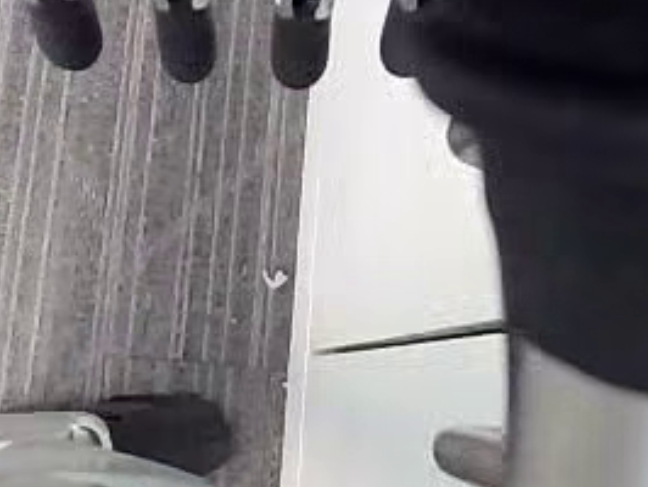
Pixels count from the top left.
From where this photo was taken, how far away is the spot at 542,468 in inches? Leave out the unit.
Answer:
3
How much deeper does the spot at 108,135 sit in the image than the spot at 471,18 in inches? Leave out the unit.
Answer:
22
From where the camera stands, is the spot at 45,15 or the spot at 534,59 closer?
Answer:
spot at 534,59
how far apart the spot at 108,135 and the spot at 534,59
(in inches) Leave out the unit.
Answer:
24
